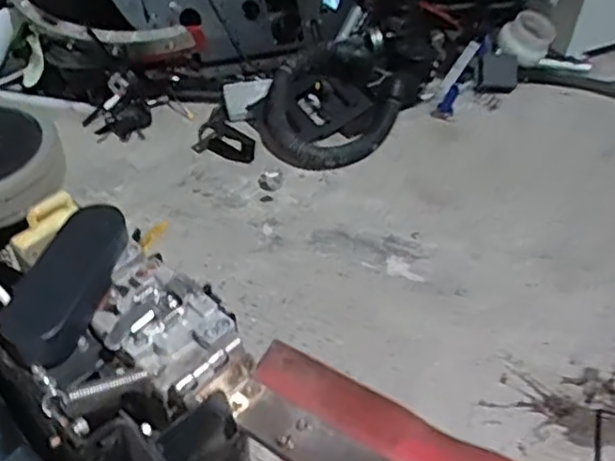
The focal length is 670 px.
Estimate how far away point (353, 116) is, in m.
1.16
